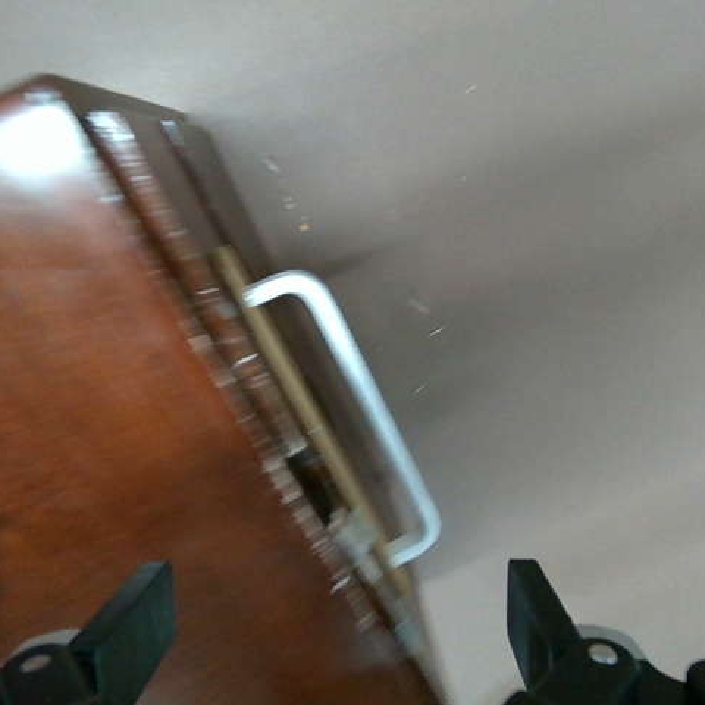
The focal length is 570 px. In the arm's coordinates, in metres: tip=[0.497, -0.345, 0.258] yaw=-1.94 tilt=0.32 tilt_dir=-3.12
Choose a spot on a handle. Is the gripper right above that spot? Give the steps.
Handle: at (301, 285)
Spot straight below the gripper: (323, 409)
Offset right in the image ≈ -0.006 m
Offset up in the image ≈ 0.057 m
Image right, in the arm's axes = (cos(yaw), sin(yaw)) = (cos(-1.94), sin(-1.94)) = (-0.361, -0.933)
Image up, in the arm's axes = (-sin(yaw), cos(yaw)) = (0.933, -0.361)
Move = offset right · image right + offset up · image up = -0.006 · (-0.361, -0.933) + 0.057 · (0.933, -0.361) = (0.055, -0.015) m
Target = tip + move = (0.497, -0.345) + (0.055, -0.015) = (0.552, -0.360) m
Distance to move = √(0.055² + (-0.015)²) = 0.057 m
Lined up (within 0.02 m)? 0.057 ≥ 0.02, so no
